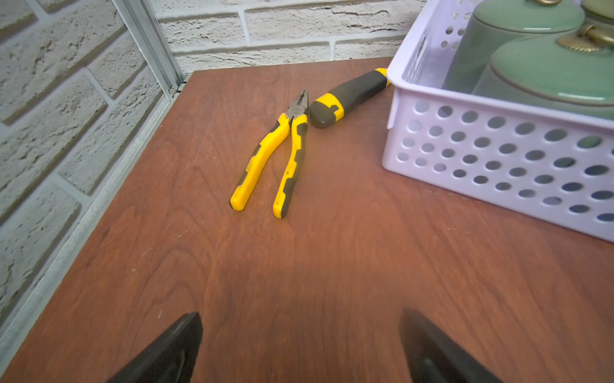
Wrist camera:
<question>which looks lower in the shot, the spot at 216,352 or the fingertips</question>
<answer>the spot at 216,352</answer>
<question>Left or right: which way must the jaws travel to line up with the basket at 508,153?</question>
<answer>right</answer>
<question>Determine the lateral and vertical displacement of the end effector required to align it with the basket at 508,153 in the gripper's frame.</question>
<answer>5.4 inches right, 1.8 inches up</answer>
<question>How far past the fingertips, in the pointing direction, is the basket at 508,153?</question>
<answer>about 3.1 inches</answer>
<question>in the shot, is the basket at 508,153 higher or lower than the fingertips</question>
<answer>higher</answer>
